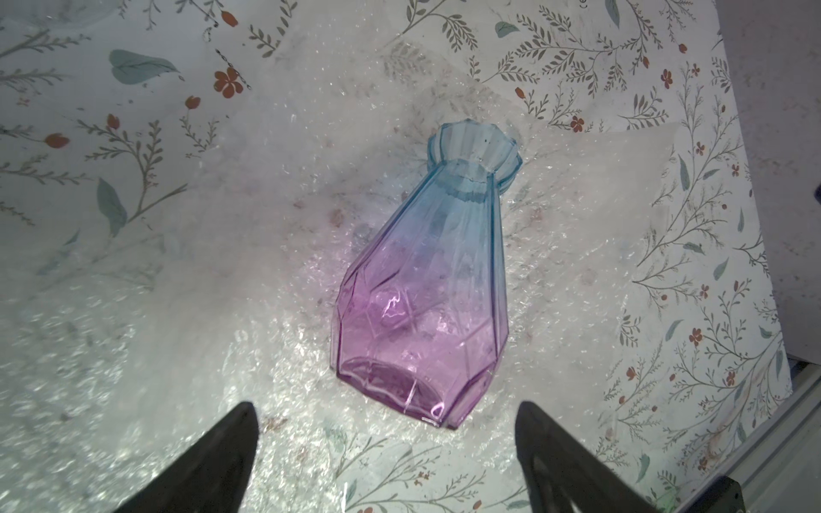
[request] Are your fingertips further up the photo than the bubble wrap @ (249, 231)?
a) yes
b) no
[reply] b
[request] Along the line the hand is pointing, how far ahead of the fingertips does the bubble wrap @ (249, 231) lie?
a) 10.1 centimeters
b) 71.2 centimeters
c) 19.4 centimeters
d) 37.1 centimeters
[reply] a
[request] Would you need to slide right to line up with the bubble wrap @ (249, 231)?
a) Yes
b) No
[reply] b
